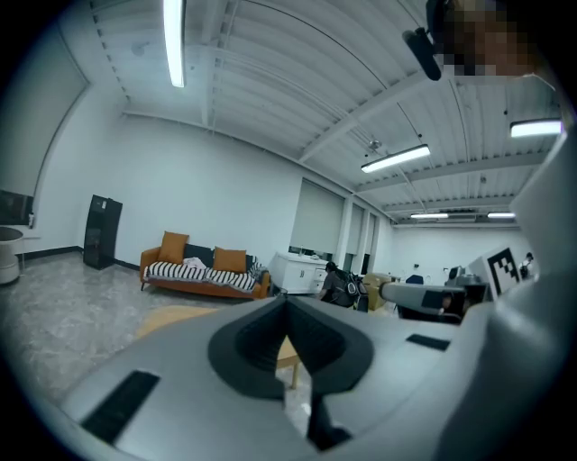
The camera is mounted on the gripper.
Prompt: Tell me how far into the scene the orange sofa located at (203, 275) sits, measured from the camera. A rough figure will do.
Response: The camera is 152 cm from the orange sofa located at (203, 275).

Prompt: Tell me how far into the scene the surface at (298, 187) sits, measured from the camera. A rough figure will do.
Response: The camera is 285 cm from the surface at (298, 187).

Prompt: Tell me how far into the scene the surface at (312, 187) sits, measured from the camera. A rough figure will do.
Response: The camera is 316 cm from the surface at (312, 187).

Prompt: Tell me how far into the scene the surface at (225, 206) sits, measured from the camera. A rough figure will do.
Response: The camera is 219 cm from the surface at (225, 206).

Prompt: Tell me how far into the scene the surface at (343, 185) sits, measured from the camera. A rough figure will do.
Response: The camera is 320 cm from the surface at (343, 185).

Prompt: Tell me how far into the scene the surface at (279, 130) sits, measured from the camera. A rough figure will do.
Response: The camera is 207 cm from the surface at (279, 130).

